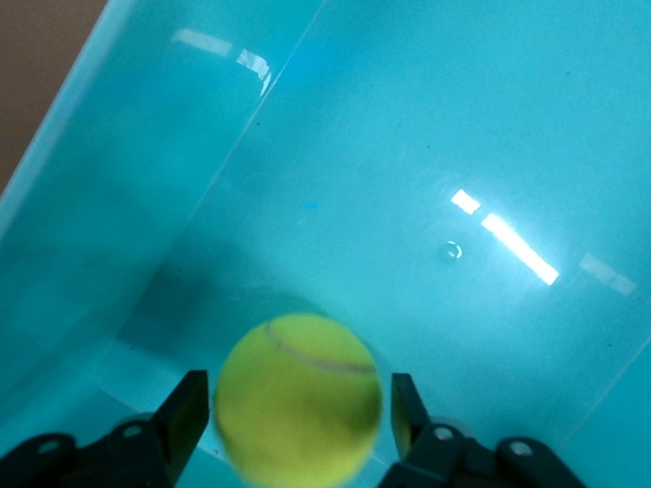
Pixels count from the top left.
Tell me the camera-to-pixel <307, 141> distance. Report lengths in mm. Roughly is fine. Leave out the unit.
174
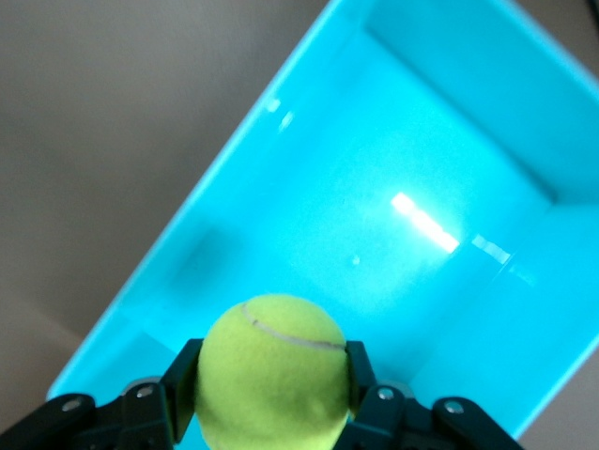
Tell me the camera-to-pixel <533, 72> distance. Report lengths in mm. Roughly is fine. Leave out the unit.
196
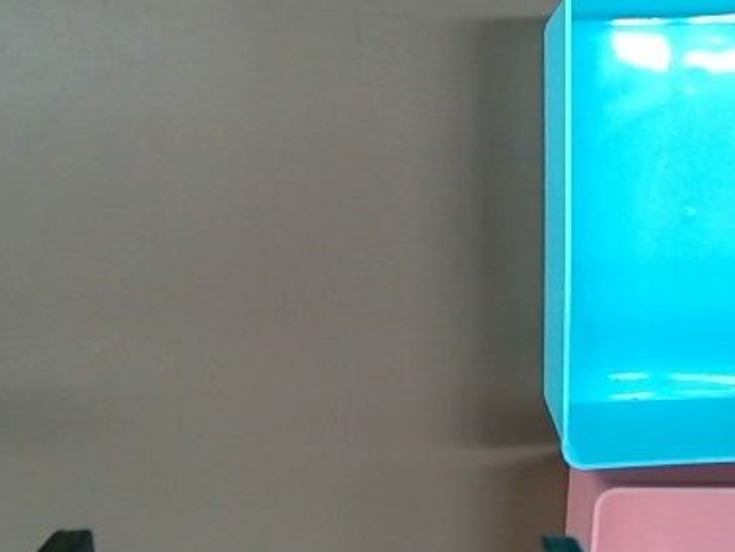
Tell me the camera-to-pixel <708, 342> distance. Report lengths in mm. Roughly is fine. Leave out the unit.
591
